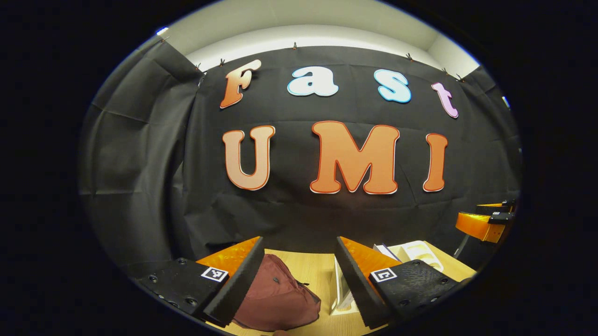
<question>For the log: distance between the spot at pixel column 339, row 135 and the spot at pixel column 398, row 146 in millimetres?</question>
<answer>269 mm.</answer>
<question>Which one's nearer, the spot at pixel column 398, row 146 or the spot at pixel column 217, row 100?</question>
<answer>The spot at pixel column 398, row 146.</answer>
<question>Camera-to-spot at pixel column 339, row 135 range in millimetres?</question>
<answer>552 mm.</answer>
